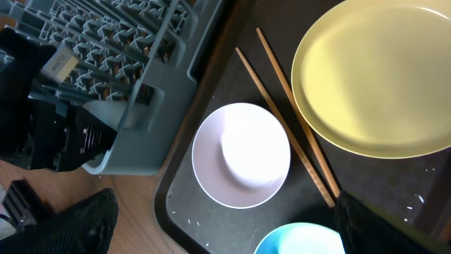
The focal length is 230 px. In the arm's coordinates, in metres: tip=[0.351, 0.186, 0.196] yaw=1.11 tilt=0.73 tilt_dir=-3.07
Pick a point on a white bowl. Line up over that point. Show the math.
White bowl: at (240, 137)
Where the gripper would land: (293, 183)
Offset right in the image ~ -0.067 m
Offset up in the image ~ 0.058 m
Image right, in the arm's axes = (cos(yaw), sin(yaw)) = (cos(1.11), sin(1.11)) = (0.445, 0.896)
Image up, in the arm's axes = (-sin(yaw), cos(yaw)) = (-0.896, 0.445)
Move = offset right * image right + offset up * image up = -0.067 * (0.445, 0.896) + 0.058 * (-0.896, 0.445) = (-0.082, -0.034) m
Target = tip + move = (0.351, 0.186) + (-0.082, -0.034) = (0.269, 0.152) m
Distance to move = sqrt((-0.082)**2 + (-0.034)**2) = 0.089 m
Lined up to begin with (within 0.02 m)? 0.089 >= 0.02, so no
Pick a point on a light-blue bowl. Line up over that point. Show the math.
Light-blue bowl: at (307, 238)
Where the gripper would land: (293, 183)
Offset right in the image ~ 0.014 m
Offset up in the image ~ -0.059 m
Image right, in the arm's axes = (cos(yaw), sin(yaw)) = (cos(1.11), sin(1.11)) = (0.445, 0.896)
Image up, in the arm's axes = (-sin(yaw), cos(yaw)) = (-0.896, 0.445)
Move = offset right * image right + offset up * image up = 0.014 * (0.445, 0.896) + (-0.059) * (-0.896, 0.445) = (0.059, -0.014) m
Target = tip + move = (0.351, 0.186) + (0.059, -0.014) = (0.410, 0.172) m
Distance to move = sqrt(0.059**2 + (-0.014)**2) = 0.061 m
Lined up to begin with (within 0.02 m)? 0.061 >= 0.02, so no
